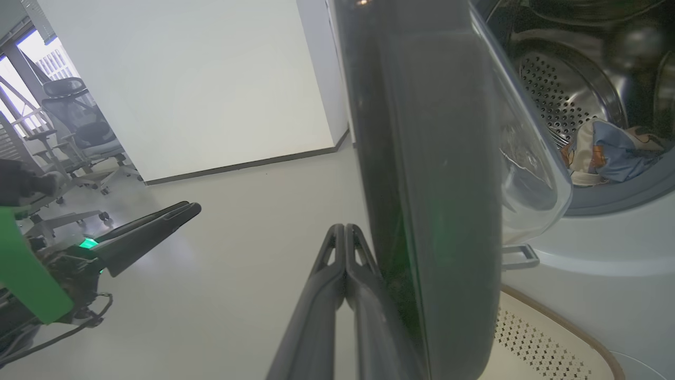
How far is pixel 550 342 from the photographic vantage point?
0.416m

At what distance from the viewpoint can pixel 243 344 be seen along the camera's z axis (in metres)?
0.681

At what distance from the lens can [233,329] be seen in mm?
729

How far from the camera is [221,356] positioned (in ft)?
2.180

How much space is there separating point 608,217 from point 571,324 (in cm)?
19.2

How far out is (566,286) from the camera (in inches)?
14.72

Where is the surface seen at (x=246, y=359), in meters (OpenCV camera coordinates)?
(-0.221, 0.377, 0.645)

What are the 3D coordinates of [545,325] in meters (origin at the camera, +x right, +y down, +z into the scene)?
(0.352, 0.194, 0.417)

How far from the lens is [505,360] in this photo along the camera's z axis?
19.40 inches

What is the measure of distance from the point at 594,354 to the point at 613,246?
17.4 cm

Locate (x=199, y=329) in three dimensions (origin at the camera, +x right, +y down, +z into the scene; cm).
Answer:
(-39.9, 35.5, 76.0)

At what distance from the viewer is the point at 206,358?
66.5cm

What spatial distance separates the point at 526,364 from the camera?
469 mm

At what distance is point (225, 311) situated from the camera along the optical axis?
796 millimetres
